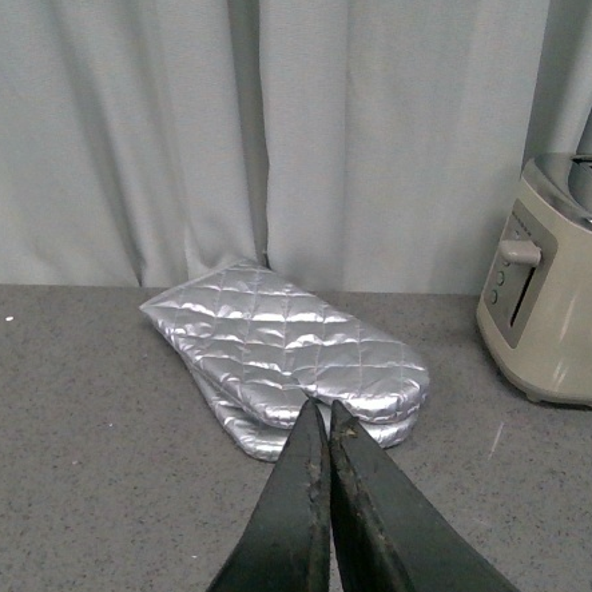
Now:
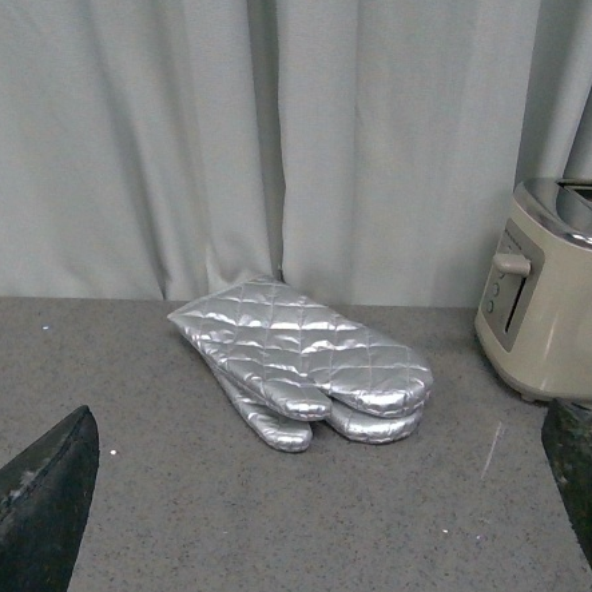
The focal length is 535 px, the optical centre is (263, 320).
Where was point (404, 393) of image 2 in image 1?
[397, 397]
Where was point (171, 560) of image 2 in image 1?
[132, 591]
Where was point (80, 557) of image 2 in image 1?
[30, 588]
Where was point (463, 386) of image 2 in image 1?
[462, 384]
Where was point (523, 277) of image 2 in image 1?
[532, 266]
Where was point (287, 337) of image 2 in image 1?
[271, 330]
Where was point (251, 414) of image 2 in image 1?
[228, 419]
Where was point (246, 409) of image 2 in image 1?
[223, 413]
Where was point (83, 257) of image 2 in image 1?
[50, 240]
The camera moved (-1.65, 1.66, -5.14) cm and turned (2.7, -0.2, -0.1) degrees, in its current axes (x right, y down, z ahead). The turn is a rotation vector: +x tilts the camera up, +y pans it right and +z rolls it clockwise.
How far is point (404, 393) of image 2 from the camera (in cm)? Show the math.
Match in image 1: (397, 397)
Lens distortion: small
Without the rotation = (397, 397) rotated by (-2.7, 0.2, 0.1) degrees = (400, 423)
Parallax in y = 423 - 393 = 30 px
Pixels from centre = 423 - 320 = 103 px
Depth = (focal length * move down - pixels from centre * move ahead) / parallax = (535 * 1.66 - 103 * (-5.14)) / 30 = (888.1 - (-529.42)) / 30 = 1417.52 / 30 = 47.3 cm
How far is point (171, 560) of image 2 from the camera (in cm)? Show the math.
Match in image 1: (132, 591)
Lens distortion: small
Without the rotation = (132, 591) rotated by (-2.7, 0.2, 0.1) degrees = (130, 623)
Parallax in y = 623 - 560 = 63 px
Pixels from centre = 623 - 320 = 303 px
Depth = (focal length * move down - pixels from centre * move ahead) / parallax = (535 * 1.66 - 303 * (-5.14)) / 63 = (888.1 - (-1557.42)) / 63 = 2445.52 / 63 = 38.8 cm
